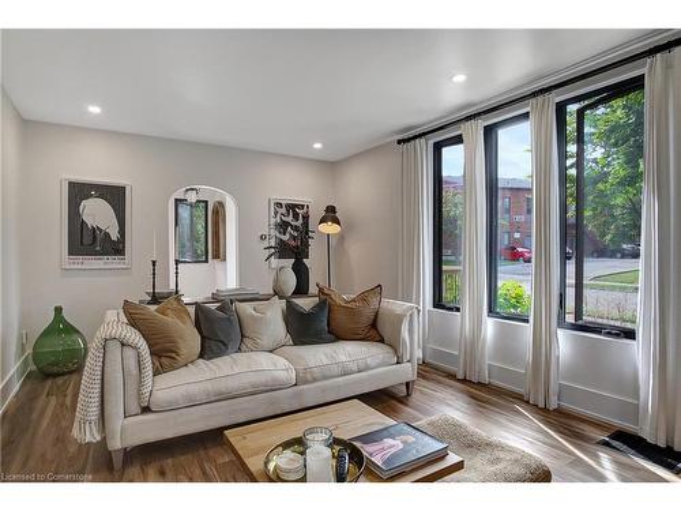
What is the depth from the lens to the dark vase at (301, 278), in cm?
414.5
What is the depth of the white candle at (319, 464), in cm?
143.4
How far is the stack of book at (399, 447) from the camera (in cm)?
162.9
